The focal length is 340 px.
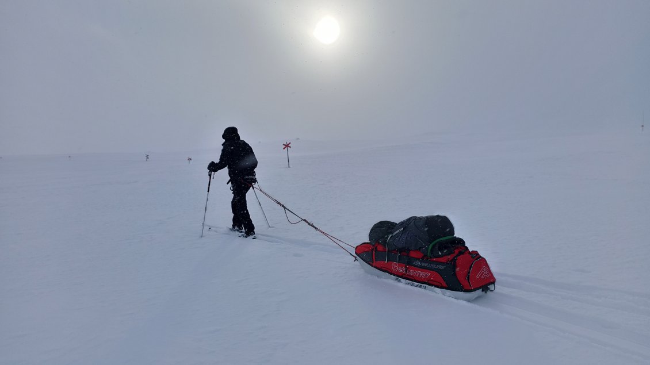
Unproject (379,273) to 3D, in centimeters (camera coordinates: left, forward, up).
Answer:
(-78, 486, -132)

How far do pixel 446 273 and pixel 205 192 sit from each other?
11717 mm

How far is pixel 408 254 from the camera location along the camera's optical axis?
14.8 feet

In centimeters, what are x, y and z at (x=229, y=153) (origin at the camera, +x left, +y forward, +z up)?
(208, 730, 62)

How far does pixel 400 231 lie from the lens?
4.62 meters

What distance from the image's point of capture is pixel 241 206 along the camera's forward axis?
7410mm

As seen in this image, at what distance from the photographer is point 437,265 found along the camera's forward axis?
4.17m

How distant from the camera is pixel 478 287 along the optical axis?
3.99 meters

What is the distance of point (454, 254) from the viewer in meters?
4.09

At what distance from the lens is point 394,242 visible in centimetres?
461

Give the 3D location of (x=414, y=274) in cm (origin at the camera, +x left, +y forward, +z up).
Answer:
(-117, 439, -120)

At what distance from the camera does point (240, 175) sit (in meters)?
7.39

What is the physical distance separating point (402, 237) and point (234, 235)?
4321mm

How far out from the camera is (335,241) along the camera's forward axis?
6988mm

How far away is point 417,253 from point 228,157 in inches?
183
